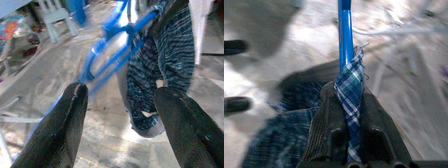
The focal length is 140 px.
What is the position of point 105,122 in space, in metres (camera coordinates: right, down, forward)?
(-0.049, 0.243, 0.903)

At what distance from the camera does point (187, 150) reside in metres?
0.066

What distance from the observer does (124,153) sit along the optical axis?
771 millimetres

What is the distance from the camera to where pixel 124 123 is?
0.884 metres

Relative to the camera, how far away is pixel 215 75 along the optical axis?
1050mm

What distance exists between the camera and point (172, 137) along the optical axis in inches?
3.19

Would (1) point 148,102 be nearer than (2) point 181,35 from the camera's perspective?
No

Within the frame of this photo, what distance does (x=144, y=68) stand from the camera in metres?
0.285

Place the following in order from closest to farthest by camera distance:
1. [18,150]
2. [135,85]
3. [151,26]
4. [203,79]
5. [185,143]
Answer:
[185,143] < [151,26] < [135,85] < [18,150] < [203,79]

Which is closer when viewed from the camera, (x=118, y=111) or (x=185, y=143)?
(x=185, y=143)

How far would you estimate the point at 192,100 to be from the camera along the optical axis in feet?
0.244

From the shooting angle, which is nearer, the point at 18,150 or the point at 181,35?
the point at 181,35

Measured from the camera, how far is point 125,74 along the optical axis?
0.297 metres

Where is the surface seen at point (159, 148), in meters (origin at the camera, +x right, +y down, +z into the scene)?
(0.247, 0.351, 0.767)

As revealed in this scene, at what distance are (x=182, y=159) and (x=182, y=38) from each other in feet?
0.679

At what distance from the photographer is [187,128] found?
65 millimetres

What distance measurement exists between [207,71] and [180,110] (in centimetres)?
123.1

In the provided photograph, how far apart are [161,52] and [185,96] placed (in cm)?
18.3

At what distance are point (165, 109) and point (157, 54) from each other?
0.195m

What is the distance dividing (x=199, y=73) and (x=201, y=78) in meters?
0.050

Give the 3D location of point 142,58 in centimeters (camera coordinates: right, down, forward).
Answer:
(5.5, -4.8, 27.3)

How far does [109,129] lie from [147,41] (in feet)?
2.362

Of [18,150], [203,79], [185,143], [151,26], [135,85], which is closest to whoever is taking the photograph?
[185,143]
